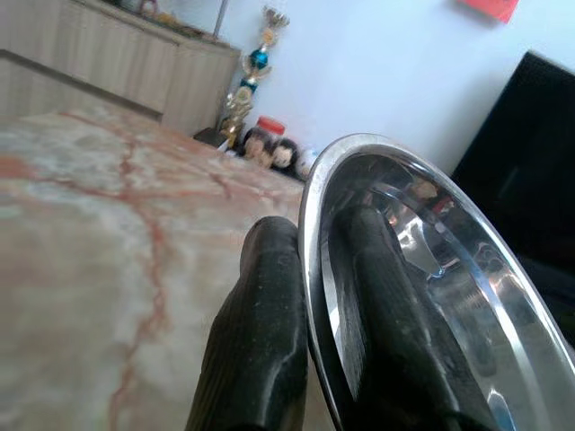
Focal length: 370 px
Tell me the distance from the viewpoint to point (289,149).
Approx. 135.7 centimetres
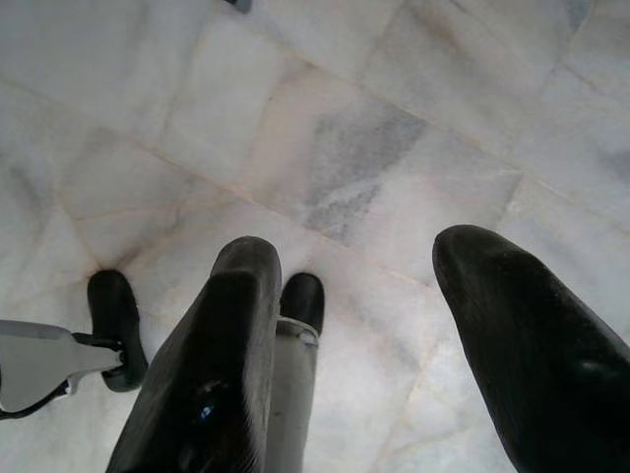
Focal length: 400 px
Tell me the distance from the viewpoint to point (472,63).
Approx. 67.1 centimetres
